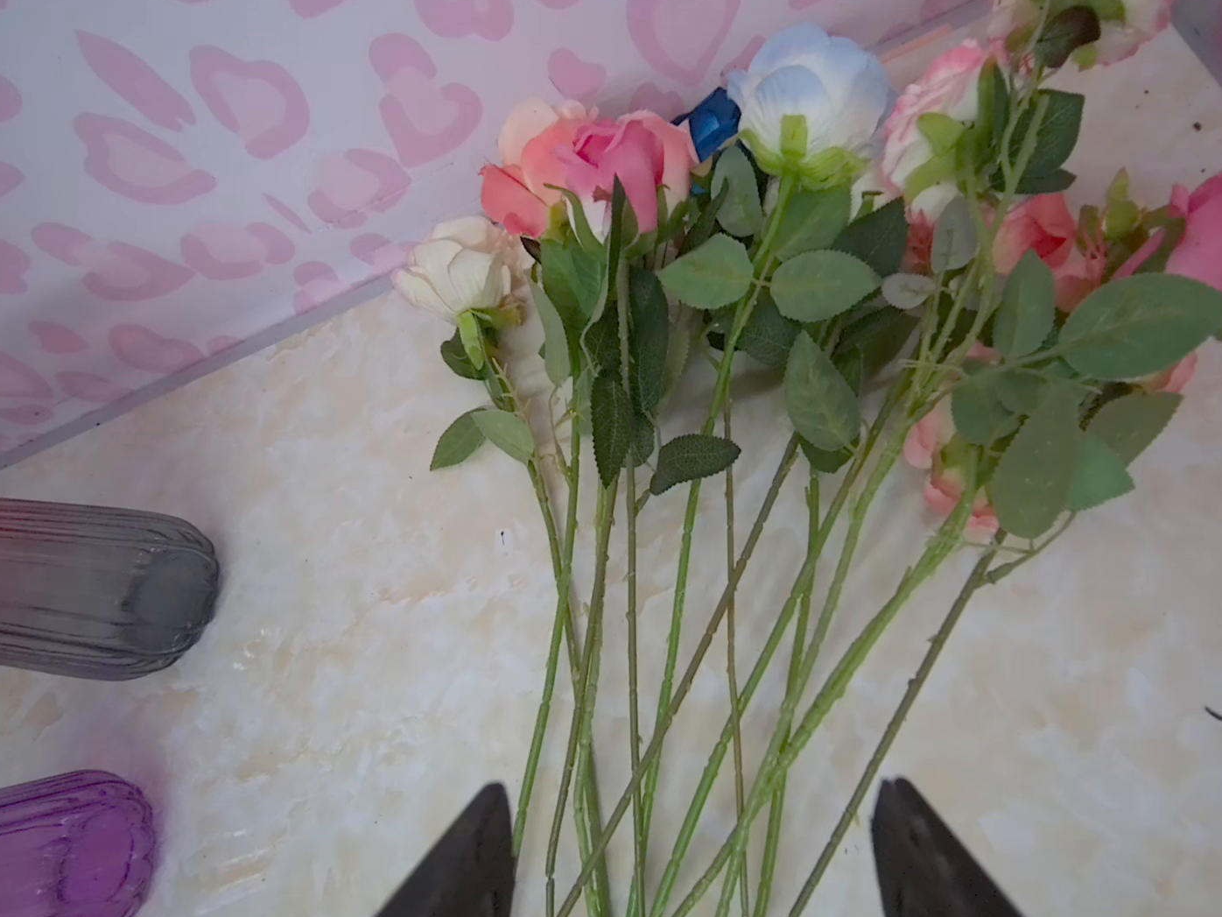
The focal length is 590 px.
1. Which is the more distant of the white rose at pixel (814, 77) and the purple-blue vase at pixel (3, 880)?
purple-blue vase
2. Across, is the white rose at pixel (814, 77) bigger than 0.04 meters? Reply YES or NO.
YES
